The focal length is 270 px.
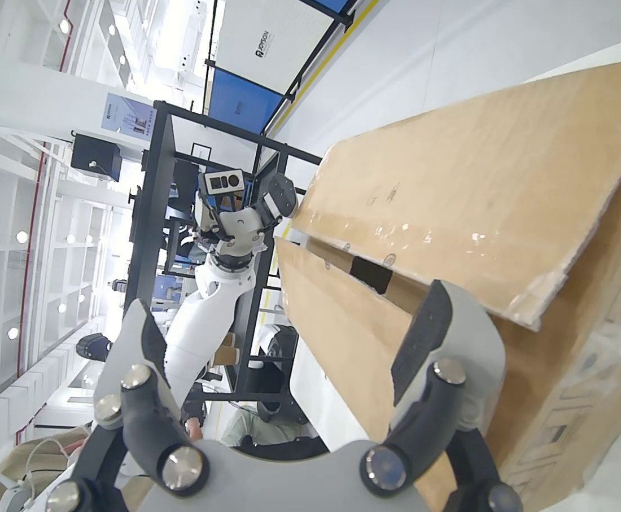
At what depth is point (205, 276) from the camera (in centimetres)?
46.5

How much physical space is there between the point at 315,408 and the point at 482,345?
24.91 inches

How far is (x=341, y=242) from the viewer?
23.4 cm

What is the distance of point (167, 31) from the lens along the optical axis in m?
4.114

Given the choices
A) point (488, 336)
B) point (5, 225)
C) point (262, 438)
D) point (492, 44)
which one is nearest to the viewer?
point (488, 336)

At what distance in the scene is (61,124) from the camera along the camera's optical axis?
2.685m

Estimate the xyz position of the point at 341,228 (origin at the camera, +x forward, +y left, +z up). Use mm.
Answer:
(242, -25, 21)

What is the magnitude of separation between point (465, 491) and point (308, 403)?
0.668 metres

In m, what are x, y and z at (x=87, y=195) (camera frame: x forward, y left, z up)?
(4.097, 3.583, 0.956)

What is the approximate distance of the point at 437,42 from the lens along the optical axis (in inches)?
49.51

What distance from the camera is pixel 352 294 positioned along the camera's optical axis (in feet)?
0.642

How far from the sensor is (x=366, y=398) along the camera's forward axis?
0.164 m

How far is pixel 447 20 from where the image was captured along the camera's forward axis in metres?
1.229

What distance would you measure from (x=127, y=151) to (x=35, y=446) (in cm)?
332.8

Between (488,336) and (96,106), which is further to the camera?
(96,106)

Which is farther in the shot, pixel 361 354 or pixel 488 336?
pixel 361 354

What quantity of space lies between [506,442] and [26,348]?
19.888 ft

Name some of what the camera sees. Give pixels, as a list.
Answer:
- box [453, 198]
- dark slit [371, 272]
